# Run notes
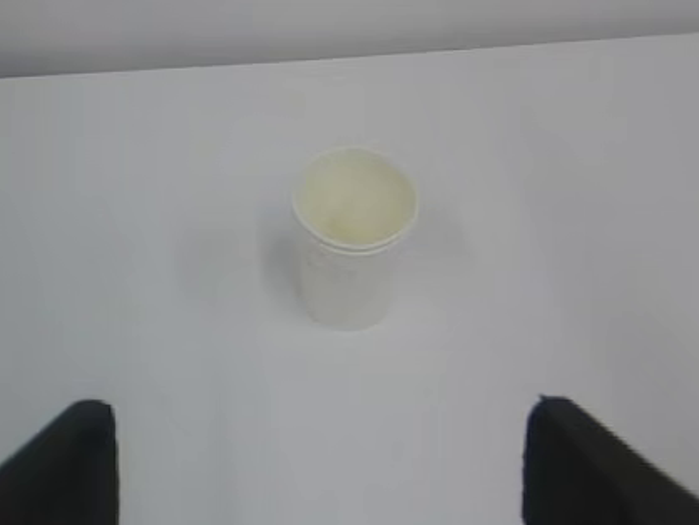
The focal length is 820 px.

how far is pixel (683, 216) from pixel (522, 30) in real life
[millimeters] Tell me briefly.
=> Around 225 millimetres.
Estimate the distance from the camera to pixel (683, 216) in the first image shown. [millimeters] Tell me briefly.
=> Depth: 564 millimetres.
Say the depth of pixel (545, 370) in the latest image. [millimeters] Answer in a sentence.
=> It's roughly 477 millimetres from the lens.
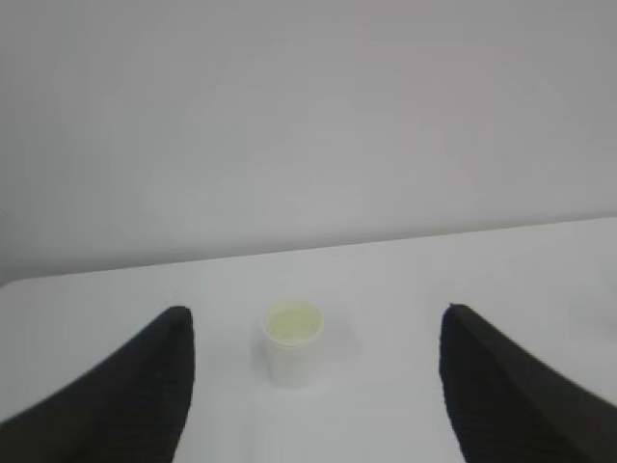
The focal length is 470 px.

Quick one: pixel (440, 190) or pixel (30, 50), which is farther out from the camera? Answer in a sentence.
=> My answer is pixel (440, 190).
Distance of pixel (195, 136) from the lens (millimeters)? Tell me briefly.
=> About 628 millimetres.
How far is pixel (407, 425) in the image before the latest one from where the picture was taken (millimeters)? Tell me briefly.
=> Looks like 447 millimetres.
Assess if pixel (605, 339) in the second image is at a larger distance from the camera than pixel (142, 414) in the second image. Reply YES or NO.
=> YES
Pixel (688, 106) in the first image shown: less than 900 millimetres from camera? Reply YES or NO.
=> YES
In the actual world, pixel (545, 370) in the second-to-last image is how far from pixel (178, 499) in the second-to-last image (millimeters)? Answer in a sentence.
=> My estimate is 215 millimetres.
